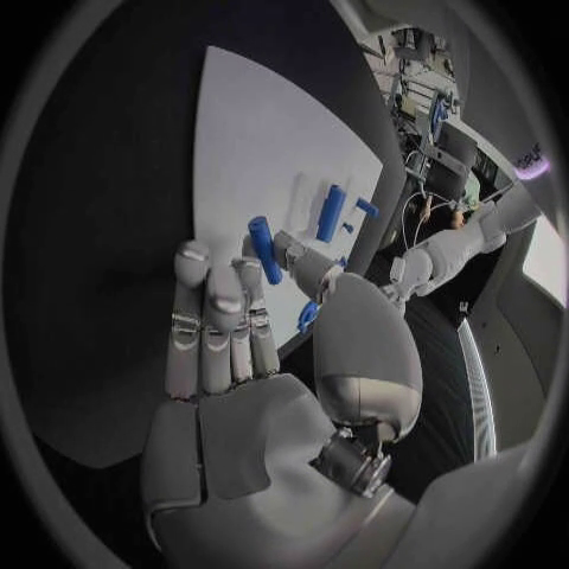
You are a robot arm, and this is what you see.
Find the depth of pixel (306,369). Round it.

About 0.85 m

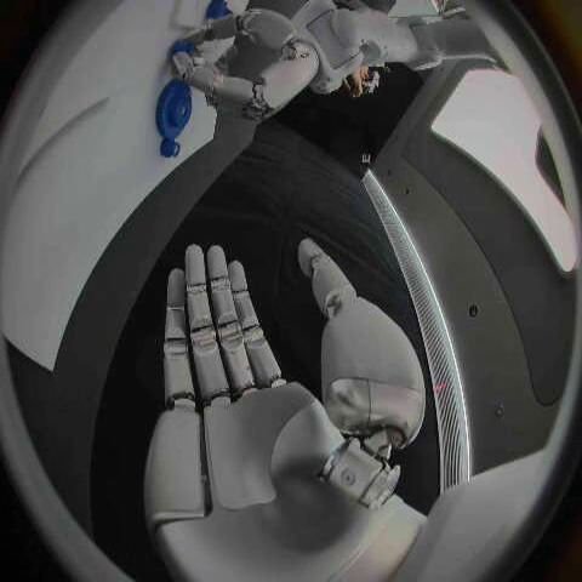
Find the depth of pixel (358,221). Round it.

About 1.65 m

